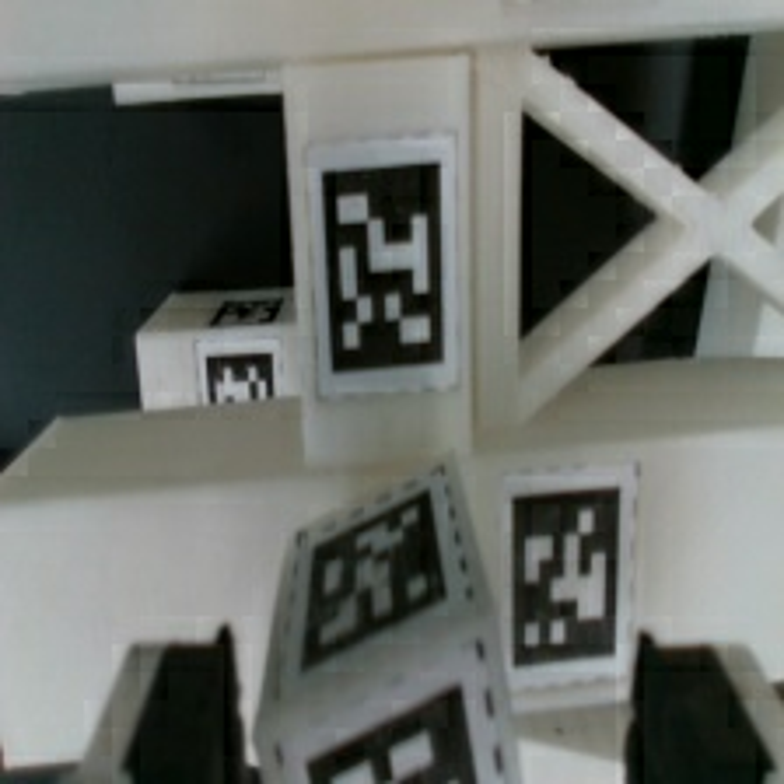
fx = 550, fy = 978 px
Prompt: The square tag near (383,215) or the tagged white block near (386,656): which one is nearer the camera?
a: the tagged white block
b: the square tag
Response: a

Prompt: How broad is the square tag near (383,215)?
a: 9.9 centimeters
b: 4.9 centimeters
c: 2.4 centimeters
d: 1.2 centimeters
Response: c

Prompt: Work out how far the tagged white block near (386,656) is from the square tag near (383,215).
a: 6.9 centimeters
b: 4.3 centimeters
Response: b

